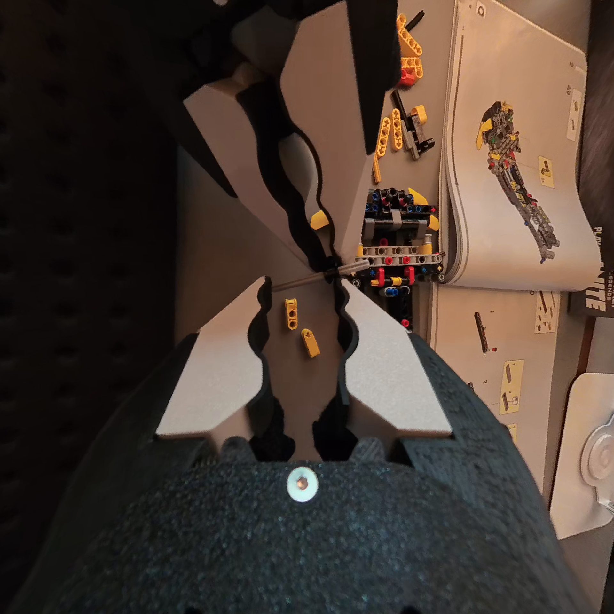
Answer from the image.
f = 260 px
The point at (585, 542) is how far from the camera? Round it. 37cm
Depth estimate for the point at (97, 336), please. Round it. 14cm
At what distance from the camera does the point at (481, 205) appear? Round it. 23cm
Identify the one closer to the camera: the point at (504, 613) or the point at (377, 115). the point at (504, 613)
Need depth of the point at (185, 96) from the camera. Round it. 10cm
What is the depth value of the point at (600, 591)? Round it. 40cm
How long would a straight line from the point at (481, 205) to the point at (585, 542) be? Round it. 51cm
